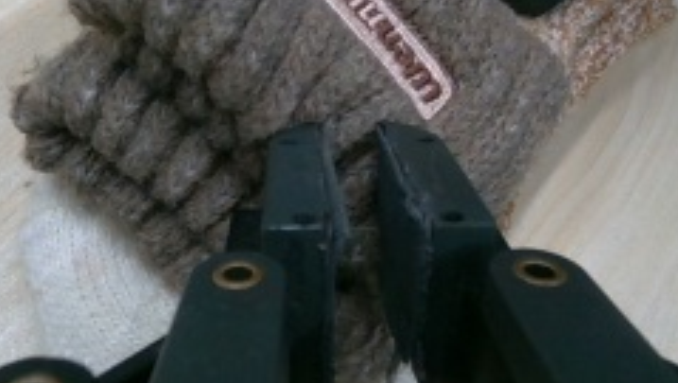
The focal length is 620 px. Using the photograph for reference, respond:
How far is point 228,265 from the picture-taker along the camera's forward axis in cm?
7.3

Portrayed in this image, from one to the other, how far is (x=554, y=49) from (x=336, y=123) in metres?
0.078

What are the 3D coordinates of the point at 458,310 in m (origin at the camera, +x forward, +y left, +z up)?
(0.079, -0.015, -0.015)

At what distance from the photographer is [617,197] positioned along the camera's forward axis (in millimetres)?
180

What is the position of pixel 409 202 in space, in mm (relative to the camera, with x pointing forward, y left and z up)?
(84, -9, -1)

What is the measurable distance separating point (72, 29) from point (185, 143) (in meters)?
0.068

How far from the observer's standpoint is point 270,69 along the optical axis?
100 mm

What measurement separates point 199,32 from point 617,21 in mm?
119

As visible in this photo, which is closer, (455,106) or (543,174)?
(455,106)

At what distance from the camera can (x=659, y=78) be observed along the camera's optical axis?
0.204 meters

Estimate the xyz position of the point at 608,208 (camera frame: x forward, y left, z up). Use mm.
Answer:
(178, -75, -4)

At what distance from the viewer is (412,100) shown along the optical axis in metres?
0.111

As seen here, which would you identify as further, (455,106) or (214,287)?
(455,106)

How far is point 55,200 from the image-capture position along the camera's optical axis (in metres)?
0.137

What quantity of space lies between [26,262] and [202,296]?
8.3cm

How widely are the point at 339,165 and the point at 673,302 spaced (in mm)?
116

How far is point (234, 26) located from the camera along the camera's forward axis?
0.098 m

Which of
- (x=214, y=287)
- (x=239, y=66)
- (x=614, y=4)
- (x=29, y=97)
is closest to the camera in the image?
(x=214, y=287)

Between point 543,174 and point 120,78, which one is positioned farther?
point 543,174

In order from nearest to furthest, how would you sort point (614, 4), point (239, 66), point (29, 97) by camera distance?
point (239, 66) < point (29, 97) < point (614, 4)

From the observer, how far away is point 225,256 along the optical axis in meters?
0.074

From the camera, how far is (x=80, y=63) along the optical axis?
10.9 cm

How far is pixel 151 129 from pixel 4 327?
5.5 centimetres
